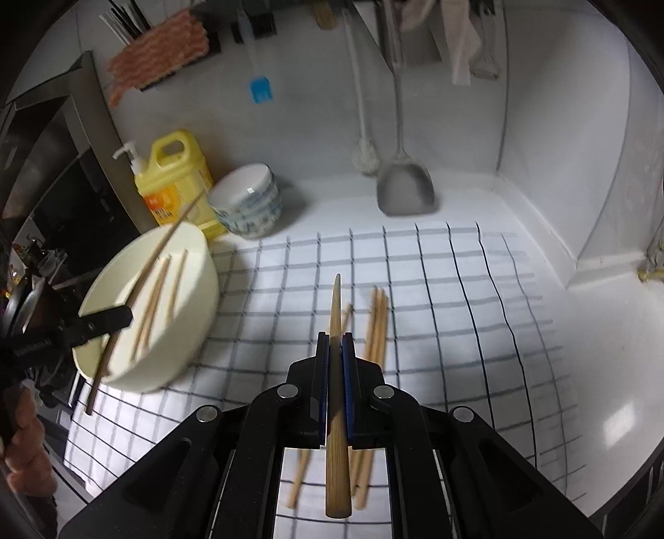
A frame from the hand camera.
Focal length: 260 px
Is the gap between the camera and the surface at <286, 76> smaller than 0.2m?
No
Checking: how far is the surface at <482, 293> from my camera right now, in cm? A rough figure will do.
28cm
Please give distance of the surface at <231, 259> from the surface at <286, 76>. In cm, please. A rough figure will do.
31cm
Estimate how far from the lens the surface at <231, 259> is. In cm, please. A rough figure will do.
39cm
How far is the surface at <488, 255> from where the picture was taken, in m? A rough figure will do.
0.31m
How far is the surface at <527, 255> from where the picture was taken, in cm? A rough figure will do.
30cm
